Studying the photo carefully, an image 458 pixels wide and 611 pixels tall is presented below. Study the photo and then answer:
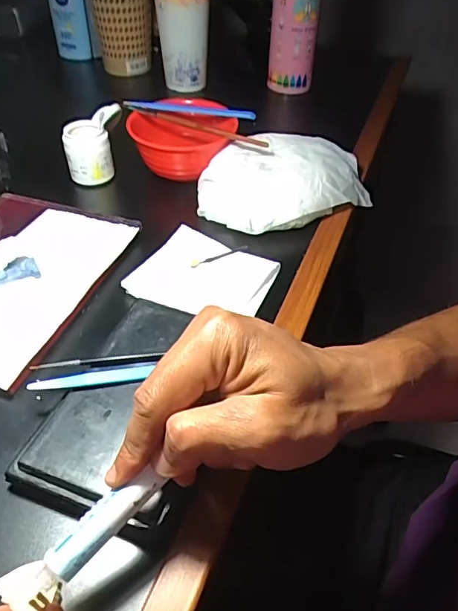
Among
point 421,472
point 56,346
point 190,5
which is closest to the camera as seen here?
point 56,346

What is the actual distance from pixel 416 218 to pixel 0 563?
3.977 ft

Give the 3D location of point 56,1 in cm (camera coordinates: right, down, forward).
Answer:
(-25.3, -44.3, 73.6)

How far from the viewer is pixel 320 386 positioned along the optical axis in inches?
9.06

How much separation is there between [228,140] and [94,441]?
12.77 inches

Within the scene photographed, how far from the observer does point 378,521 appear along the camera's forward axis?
498 millimetres

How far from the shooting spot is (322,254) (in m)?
0.430

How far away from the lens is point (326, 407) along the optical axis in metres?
0.228

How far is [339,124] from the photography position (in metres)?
1.011

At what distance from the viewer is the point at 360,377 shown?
9.91 inches

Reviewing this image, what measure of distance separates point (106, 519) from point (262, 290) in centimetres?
22.9

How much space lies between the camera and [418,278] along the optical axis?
1418 mm

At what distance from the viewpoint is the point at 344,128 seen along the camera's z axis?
1.031 m

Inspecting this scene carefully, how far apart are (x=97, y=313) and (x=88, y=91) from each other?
21.67 inches

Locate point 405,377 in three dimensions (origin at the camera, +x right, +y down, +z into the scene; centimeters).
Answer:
(9.5, 3.9, 26.2)

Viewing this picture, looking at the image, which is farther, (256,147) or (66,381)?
(256,147)

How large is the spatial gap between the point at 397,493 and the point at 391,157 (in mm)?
764

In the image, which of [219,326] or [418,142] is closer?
[219,326]

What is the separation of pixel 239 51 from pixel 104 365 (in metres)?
0.585

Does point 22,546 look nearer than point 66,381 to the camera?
Yes

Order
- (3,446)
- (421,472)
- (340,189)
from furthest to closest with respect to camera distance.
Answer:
1. (421,472)
2. (340,189)
3. (3,446)

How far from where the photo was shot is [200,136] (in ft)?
1.692

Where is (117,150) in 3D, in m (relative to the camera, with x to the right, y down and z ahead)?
(-0.120, -0.166, 0.534)
